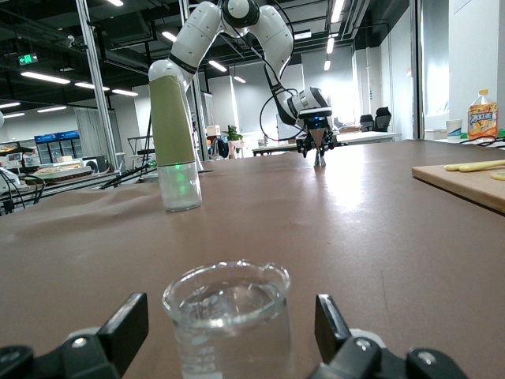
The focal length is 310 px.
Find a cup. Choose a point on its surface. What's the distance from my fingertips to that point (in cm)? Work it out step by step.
Where the fingertips would meet: at (234, 302), depth ~ 16.4 cm
Cup: at (226, 307), depth ~ 18.8 cm
Forward = object depth - fingertip depth = 18.8 - 16.4 = 2.4 cm
Right of the fingertips ~ -0.6 cm
Down from the fingertips ~ 1.2 cm
Straight-line distance = sqrt(forward**2 + right**2 + down**2) = sqrt(2.4**2 + (-0.6)**2 + 1.2**2) = 2.7 cm
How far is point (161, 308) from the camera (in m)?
0.224
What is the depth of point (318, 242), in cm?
31.9
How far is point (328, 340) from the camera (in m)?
0.125
